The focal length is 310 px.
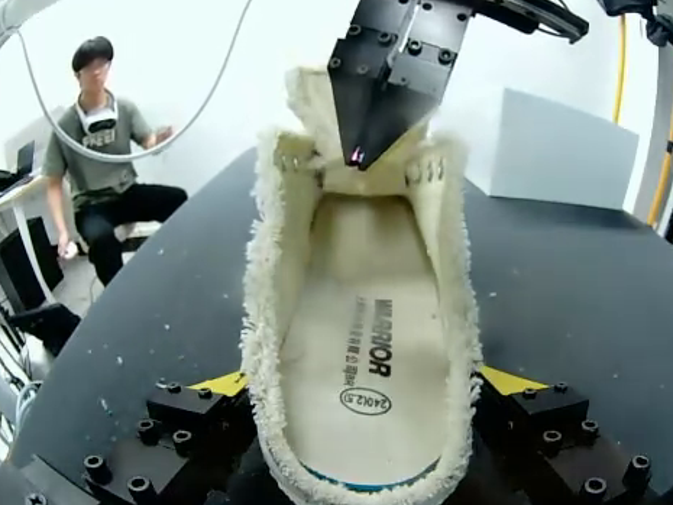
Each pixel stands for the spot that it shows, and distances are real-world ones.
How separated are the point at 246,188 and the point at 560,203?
43.0 centimetres

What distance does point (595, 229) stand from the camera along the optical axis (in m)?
0.28

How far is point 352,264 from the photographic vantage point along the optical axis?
0.17m

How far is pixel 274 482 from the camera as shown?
0.09 meters

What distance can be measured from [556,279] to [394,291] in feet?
0.47

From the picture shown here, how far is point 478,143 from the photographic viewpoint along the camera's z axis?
1.191ft

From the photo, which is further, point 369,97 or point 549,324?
point 549,324

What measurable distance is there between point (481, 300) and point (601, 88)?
1765 millimetres

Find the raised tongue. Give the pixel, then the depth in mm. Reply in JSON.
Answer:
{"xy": [303, 100], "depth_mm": 166}

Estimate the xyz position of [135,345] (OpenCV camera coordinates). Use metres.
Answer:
(-0.121, 0.052, 0.147)

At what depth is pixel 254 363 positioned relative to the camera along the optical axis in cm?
8.3

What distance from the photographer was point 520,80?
1112 millimetres

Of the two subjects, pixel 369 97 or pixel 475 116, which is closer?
pixel 369 97

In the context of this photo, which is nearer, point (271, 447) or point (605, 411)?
point (271, 447)

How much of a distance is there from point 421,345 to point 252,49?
1.46 metres

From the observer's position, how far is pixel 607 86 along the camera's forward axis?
963 mm

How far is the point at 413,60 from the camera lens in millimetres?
97

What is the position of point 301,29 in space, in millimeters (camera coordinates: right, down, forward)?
(-183, -974, 1082)
